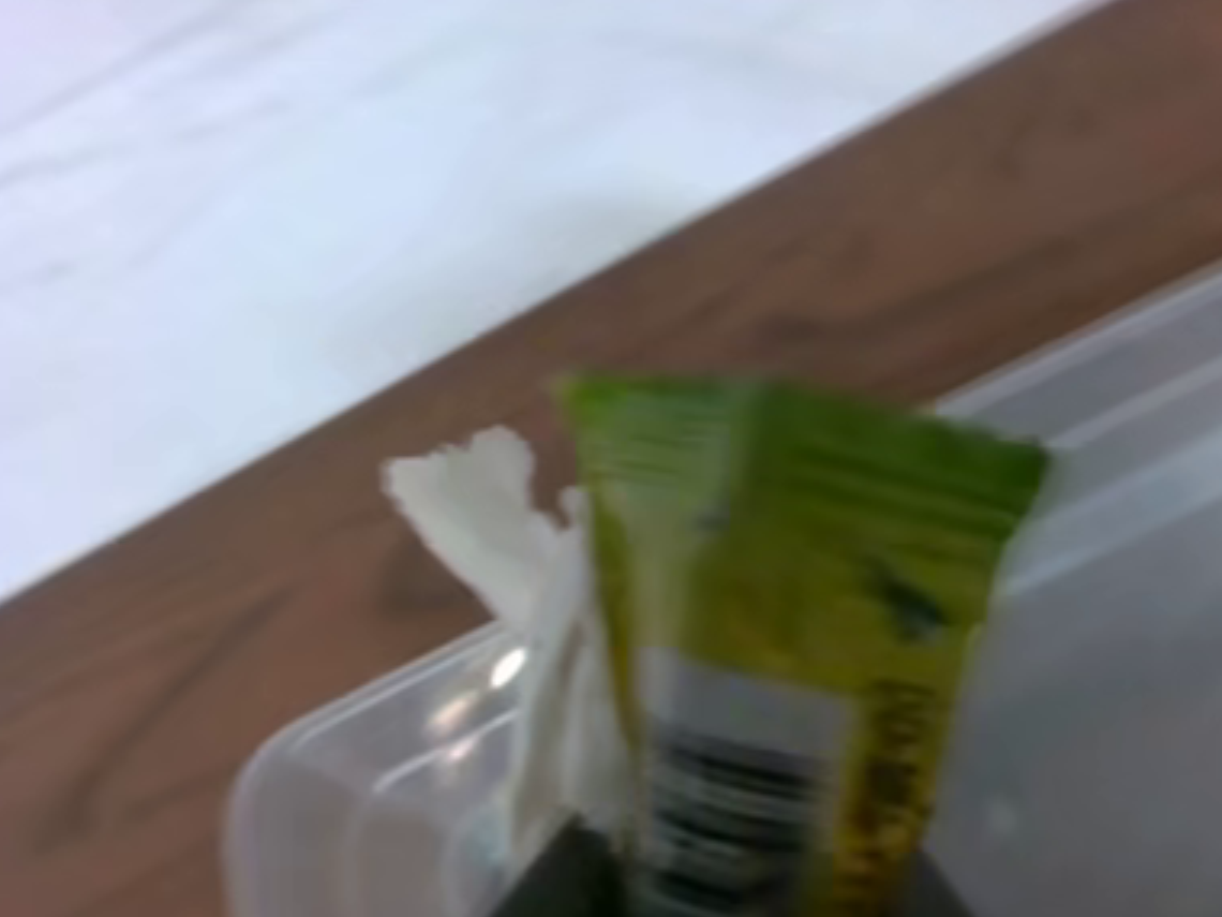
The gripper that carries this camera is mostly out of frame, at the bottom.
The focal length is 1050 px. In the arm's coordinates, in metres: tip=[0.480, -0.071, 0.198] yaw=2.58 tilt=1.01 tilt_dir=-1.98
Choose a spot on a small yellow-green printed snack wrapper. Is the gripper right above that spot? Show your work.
Small yellow-green printed snack wrapper: pixel (805, 509)
Spot straight below the gripper: (718, 883)
Offset right in the image ≈ 0.016 m
Offset up in the image ≈ 0.015 m
Image right, in the arm's axes = (cos(yaw), sin(yaw)) = (cos(2.58), sin(2.58)) = (-0.846, 0.533)
Image up, in the arm's axes = (-sin(yaw), cos(yaw)) = (-0.533, -0.846)
Move = offset right × image right + offset up × image up = 0.016 × (-0.846, 0.533) + 0.015 × (-0.533, -0.846) = (-0.022, -0.004) m
Target = tip + move = (0.480, -0.071) + (-0.022, -0.004) = (0.458, -0.075) m
Length of the move = √((-0.022)² + (-0.004)²) = 0.022 m
Lined up (within 0.02 m)? 0.022 ≥ 0.02, so no
